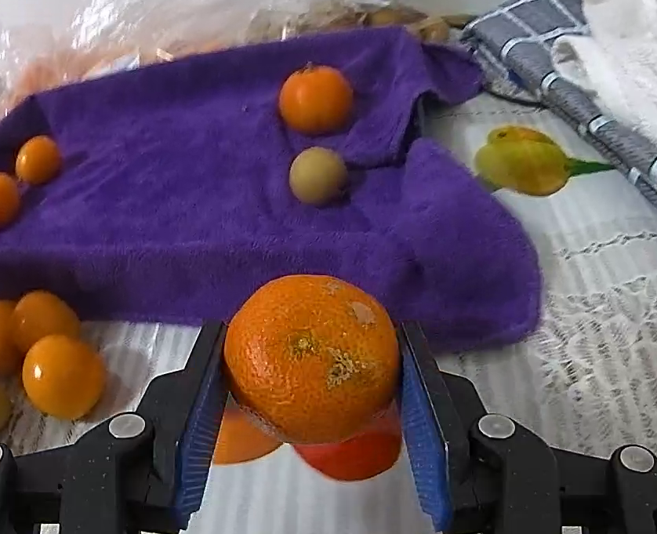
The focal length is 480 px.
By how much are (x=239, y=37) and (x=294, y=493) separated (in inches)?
12.43

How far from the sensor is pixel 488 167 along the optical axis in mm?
234

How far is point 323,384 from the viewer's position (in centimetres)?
9.8

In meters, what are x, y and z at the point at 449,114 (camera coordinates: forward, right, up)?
(0.273, 0.073, 0.090)

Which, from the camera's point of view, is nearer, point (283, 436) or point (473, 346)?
point (283, 436)

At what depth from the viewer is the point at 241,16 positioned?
0.326 m

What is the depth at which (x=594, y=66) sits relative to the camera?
200mm

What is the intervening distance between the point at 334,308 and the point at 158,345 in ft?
0.377

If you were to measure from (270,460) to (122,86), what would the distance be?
0.311 m

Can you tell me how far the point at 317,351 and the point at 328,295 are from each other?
0.046ft

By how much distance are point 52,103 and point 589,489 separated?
0.432 meters

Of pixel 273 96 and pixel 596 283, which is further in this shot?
pixel 273 96

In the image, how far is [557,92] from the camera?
8.81 inches

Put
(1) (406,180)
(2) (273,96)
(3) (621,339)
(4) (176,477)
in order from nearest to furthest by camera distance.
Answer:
1. (4) (176,477)
2. (3) (621,339)
3. (1) (406,180)
4. (2) (273,96)

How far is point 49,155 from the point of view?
0.289 m

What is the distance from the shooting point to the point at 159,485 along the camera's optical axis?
2.74 inches

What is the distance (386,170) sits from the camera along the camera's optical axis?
230mm

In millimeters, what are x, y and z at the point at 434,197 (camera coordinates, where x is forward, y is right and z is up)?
(166, 38, 24)

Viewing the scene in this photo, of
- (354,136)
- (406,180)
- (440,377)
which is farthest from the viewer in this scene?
(354,136)

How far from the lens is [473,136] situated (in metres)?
0.255

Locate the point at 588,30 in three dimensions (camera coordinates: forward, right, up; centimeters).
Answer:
(25.3, 17.1, 14.7)

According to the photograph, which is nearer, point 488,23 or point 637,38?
point 637,38

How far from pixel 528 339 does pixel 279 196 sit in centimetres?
13.8
